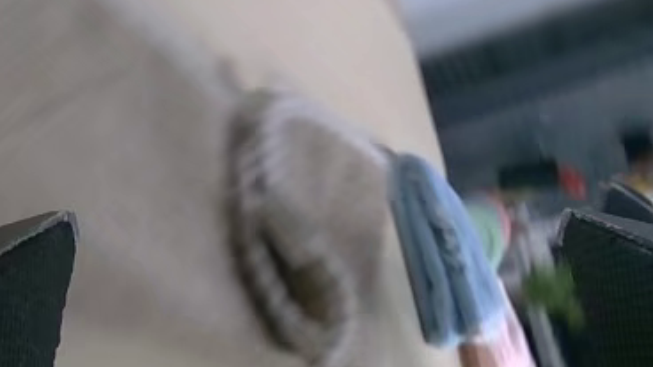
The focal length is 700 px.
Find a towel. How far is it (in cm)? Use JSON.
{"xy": [304, 176], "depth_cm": 30.5}
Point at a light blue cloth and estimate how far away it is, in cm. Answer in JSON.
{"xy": [458, 295], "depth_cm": 55.9}
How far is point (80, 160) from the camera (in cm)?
17.5
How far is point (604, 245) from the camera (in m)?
0.090
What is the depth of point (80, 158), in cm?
17.5
